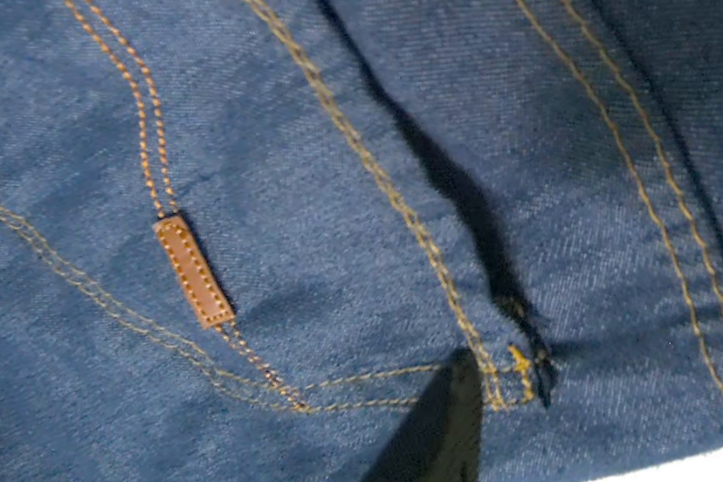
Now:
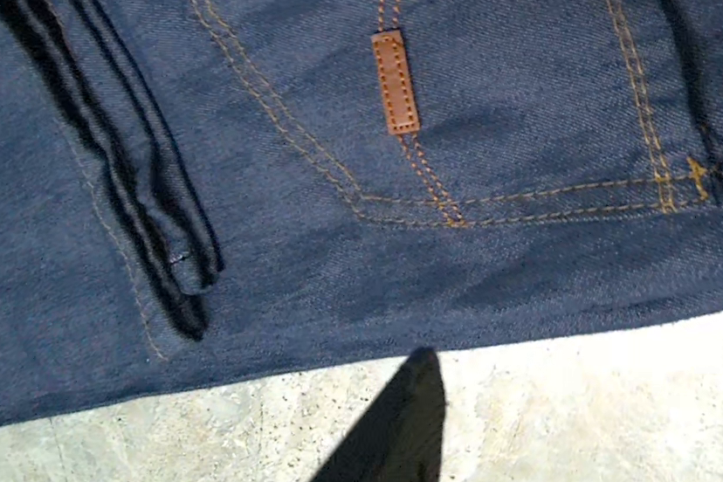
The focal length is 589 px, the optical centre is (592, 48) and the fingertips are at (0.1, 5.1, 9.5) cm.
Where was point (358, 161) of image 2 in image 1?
[197, 342]
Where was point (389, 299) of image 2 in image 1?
out of view
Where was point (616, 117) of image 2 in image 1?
[430, 293]
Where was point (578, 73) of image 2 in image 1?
[379, 246]
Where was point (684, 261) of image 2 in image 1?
[526, 464]
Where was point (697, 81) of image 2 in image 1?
[503, 253]
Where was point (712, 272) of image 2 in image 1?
[561, 474]
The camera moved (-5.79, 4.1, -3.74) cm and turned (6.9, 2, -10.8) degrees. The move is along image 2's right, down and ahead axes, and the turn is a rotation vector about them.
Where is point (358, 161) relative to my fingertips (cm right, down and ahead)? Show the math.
Match in image 1: (197, 342)
Lens distortion: small
Corrected for the turn = (197, 342) rotated by (-6.9, -2, 10.8) degrees = (79, 354)
Parallax in x = 79 - 358 = -279 px
Pixels from centre = 79 - 592 = -513 px
Depth = (focal length × move right - pixels from centre × move ahead) / parallax = (589 × (-5.79) - (-513) × (-3.74)) / (-279) = (-3410.31 - 1918.62) / (-279) = -5328.93 / (-279) = 19.1 cm
Right of the camera ≈ -7.6 cm
Down from the camera ≈ 3.4 cm
Offset = (right, down, depth) - fingertips = (-7.6, 3.4, 19.1) - (0.1, 5.1, 9.5) = (-7.7, -1.7, 9.6) cm
Is that point where the fingertips would close? no
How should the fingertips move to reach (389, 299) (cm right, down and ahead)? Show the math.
Match in image 1: out of view, so can't triangulate
Depth by eye ≈ 19.7 cm
Right of the camera ≈ -6.8 cm
Down from the camera ≈ 7.9 cm
Offset = (right, down, depth) - fingertips = (-6.8, 7.9, 19.7) - (0.1, 5.1, 9.5) = (-6.9, 2.8, 10.2) cm
Is that point where the fingertips would close? no
